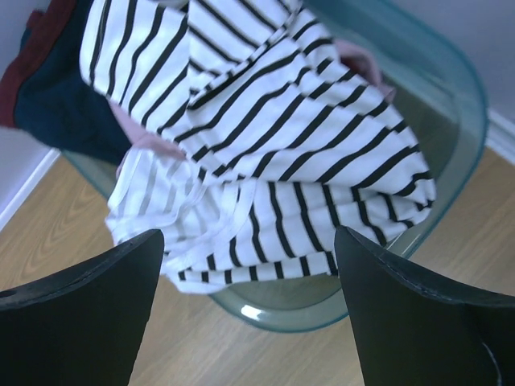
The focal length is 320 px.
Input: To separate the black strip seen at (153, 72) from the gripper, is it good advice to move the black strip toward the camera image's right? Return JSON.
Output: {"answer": "no"}
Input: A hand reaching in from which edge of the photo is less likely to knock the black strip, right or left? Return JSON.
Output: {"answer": "right"}
